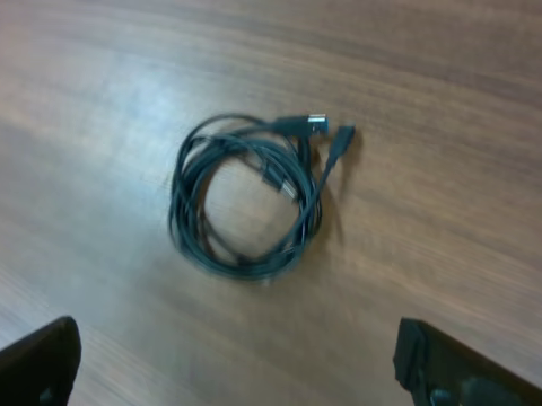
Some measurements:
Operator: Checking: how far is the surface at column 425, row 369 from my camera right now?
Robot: 8.7 centimetres
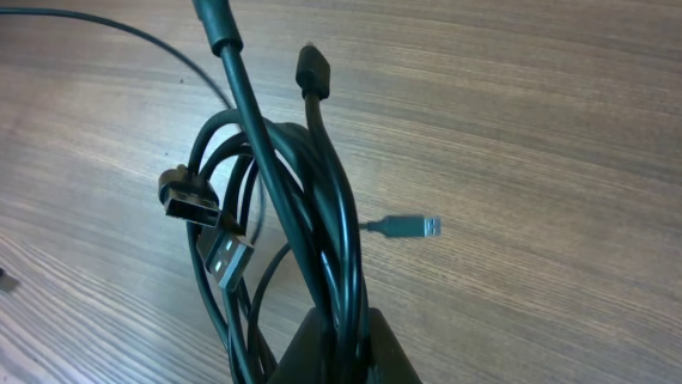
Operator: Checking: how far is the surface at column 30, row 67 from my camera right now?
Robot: 60.7 centimetres
